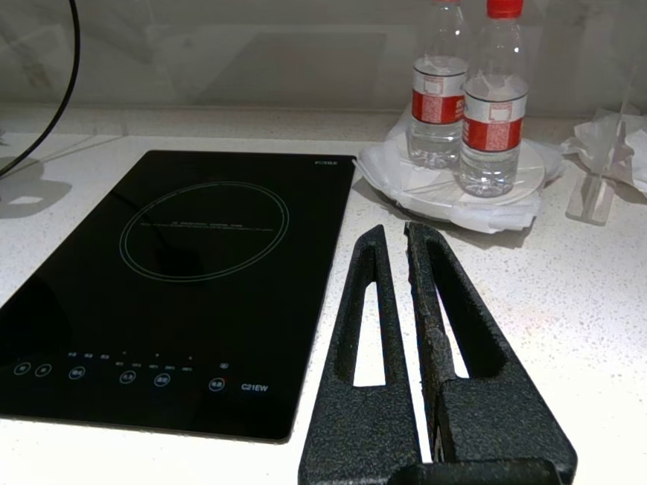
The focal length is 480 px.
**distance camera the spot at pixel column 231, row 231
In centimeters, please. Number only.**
55.4

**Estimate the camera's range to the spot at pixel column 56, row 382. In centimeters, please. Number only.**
41.1

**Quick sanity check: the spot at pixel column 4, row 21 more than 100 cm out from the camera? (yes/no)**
no

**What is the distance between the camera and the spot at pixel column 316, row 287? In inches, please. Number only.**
18.5

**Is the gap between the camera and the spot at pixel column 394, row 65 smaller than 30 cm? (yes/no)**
no

